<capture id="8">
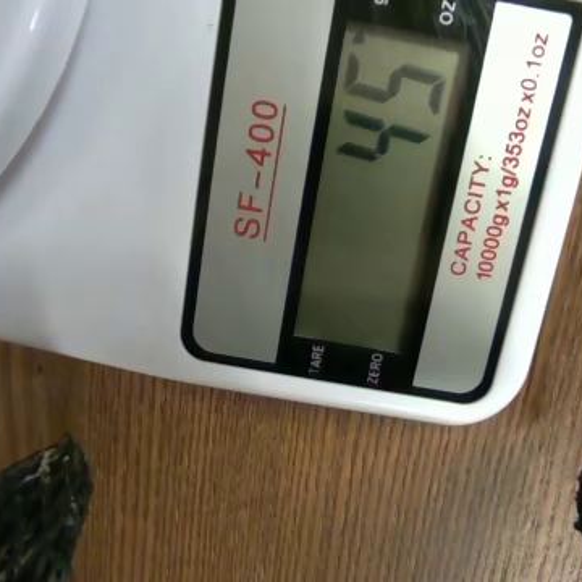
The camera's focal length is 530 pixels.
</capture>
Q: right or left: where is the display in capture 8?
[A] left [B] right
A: [B]
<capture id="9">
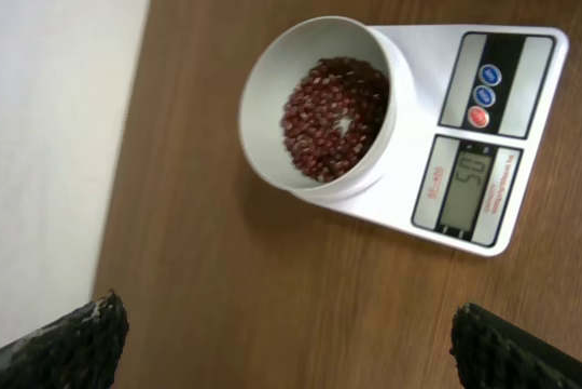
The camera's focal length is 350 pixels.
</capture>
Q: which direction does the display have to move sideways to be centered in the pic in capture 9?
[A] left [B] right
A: [A]
